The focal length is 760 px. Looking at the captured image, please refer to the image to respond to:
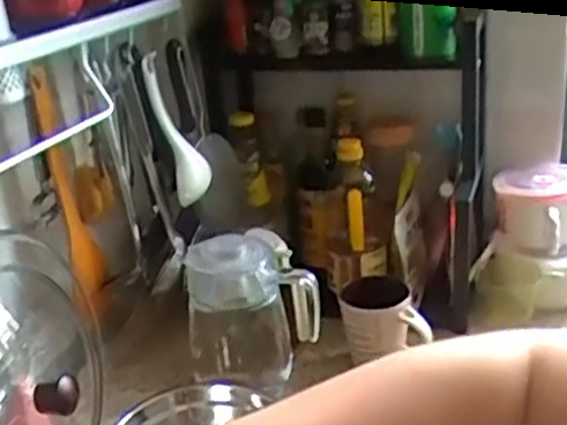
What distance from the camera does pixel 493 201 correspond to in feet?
3.550

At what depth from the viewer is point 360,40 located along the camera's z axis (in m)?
1.092

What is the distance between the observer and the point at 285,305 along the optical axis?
3.075 feet

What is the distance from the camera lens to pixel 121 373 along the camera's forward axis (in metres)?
1.016

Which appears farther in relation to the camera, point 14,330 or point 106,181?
point 106,181

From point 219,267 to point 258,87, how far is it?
0.439 metres

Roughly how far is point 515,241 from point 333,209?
0.272 metres

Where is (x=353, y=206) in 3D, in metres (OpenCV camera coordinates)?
(0.098, -0.009, 1.062)

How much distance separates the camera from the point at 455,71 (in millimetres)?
933

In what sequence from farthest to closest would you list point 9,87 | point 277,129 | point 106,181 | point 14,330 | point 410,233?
1. point 277,129
2. point 410,233
3. point 106,181
4. point 14,330
5. point 9,87

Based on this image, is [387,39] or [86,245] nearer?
[86,245]

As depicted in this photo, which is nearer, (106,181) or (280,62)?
(106,181)

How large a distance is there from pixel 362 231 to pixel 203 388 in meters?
0.325

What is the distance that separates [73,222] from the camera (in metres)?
0.891

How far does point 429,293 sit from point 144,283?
0.427 metres

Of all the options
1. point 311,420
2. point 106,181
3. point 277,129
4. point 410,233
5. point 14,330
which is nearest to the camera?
point 311,420

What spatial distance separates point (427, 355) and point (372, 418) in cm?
3.9

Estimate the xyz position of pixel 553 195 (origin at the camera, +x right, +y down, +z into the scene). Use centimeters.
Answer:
(38.8, -2.4, 109.0)

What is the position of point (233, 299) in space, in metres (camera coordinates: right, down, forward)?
(-0.061, 0.106, 0.927)

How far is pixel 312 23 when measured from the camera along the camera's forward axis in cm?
105.2

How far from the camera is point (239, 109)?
4.043 feet

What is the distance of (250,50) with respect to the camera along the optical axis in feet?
3.886

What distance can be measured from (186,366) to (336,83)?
0.457m
